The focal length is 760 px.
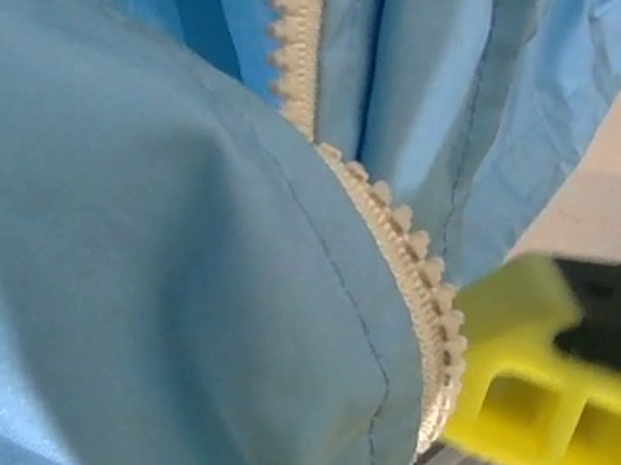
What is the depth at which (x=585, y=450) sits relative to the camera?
107mm

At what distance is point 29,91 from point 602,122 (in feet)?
0.93

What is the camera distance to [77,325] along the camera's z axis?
111mm

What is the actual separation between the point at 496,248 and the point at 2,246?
0.23 metres

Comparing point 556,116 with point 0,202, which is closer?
point 0,202

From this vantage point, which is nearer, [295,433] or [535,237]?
[295,433]

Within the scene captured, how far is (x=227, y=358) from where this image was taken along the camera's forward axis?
10.5 centimetres

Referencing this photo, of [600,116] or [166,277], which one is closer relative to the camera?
[166,277]

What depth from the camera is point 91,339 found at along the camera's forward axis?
0.11 meters

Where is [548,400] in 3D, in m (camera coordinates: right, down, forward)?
(0.035, 0.025, 0.108)

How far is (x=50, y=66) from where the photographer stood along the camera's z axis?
105 mm

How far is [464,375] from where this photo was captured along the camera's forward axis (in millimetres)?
111

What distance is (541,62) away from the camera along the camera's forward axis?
300mm

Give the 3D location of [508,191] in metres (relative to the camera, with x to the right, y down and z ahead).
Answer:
(0.079, -0.016, 0.305)

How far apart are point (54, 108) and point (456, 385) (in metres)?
0.07

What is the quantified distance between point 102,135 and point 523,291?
0.07m

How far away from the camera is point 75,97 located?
0.10 m

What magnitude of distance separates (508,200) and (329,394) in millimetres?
221

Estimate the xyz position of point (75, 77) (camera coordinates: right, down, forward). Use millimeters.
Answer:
(-32, -21, 105)

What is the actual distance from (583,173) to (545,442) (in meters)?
0.26

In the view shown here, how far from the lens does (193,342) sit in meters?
0.11
